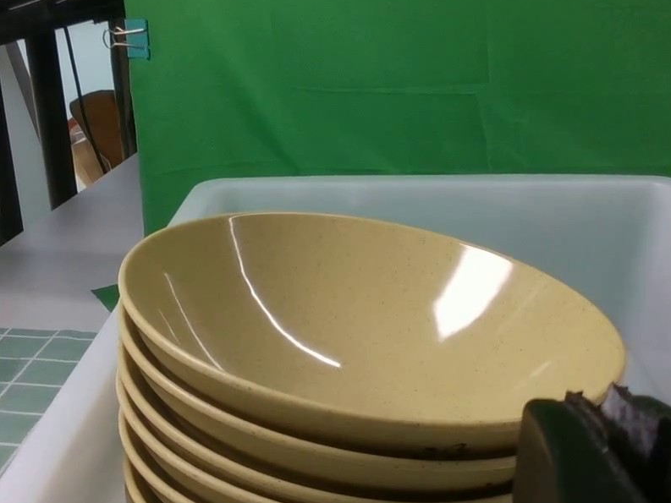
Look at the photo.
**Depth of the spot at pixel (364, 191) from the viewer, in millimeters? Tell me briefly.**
From where the picture was taken, the spot at pixel (364, 191) is about 604 millimeters away.

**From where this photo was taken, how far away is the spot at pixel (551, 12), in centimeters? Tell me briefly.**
The spot at pixel (551, 12) appears at a camera distance of 58.5 centimeters.

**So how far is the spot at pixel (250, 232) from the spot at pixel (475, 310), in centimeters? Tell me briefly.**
The distance from the spot at pixel (250, 232) to the spot at pixel (475, 310) is 12.7 centimeters.

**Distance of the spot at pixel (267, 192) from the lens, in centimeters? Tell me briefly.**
The range from the camera to the spot at pixel (267, 192) is 60.7 centimeters.

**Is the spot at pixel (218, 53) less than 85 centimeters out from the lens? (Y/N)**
Y

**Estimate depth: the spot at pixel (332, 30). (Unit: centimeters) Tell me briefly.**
The spot at pixel (332, 30) is at a depth of 60.5 centimeters.

